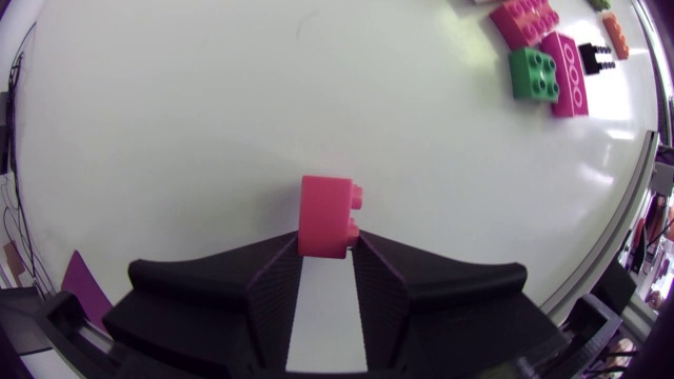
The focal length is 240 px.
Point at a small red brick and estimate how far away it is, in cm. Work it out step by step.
Position in the image: (325, 215)
Opposite edges: (299, 215), (352, 219)
Apparent size = √((352 − 299)² + (219 − 215)²) = 53 px
Actual size ≈ 2.2 cm
Depth = focal length × actual size / apparent size = 240 × 2.2 / 53 = 10.0 cm
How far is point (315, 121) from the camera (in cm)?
12.4
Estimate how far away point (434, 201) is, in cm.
12.8
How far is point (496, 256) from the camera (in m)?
0.13
